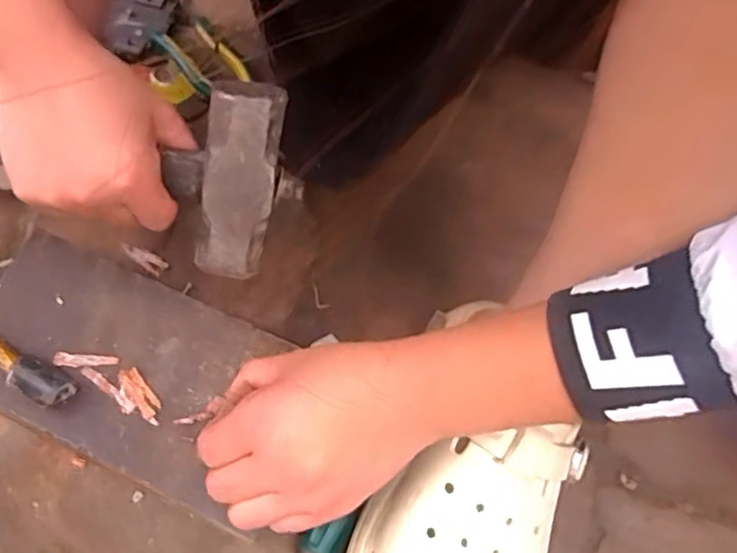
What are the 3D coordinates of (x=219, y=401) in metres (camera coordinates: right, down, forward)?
(-0.094, 0.077, 0.390)

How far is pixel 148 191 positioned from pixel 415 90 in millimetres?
171

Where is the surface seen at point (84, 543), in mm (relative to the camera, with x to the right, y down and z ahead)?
(-187, 175, 397)

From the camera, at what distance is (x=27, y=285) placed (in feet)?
1.292

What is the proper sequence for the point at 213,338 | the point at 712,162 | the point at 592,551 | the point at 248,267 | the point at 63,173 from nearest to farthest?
1. the point at 712,162
2. the point at 63,173
3. the point at 248,267
4. the point at 213,338
5. the point at 592,551

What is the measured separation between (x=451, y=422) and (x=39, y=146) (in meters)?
0.250

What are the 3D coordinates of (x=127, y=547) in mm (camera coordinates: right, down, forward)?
(-159, 177, 403)

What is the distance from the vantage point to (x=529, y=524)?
397mm

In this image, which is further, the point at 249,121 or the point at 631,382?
the point at 249,121

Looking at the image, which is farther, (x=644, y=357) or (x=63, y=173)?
(x=63, y=173)

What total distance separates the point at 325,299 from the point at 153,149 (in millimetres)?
219

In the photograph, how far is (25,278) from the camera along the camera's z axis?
39.5cm

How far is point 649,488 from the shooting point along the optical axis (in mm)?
506

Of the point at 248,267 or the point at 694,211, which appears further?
the point at 248,267

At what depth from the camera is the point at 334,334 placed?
0.504 meters

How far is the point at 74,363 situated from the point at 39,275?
0.068 metres

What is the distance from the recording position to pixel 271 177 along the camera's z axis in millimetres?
350

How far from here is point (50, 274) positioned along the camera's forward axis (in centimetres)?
40.2

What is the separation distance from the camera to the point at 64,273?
40.5cm

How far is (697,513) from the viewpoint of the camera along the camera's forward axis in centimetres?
50.2

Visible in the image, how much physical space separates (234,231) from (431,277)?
22.3cm

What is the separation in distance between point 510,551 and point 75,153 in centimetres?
32.1

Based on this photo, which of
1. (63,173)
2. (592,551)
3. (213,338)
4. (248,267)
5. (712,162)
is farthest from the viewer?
(592,551)
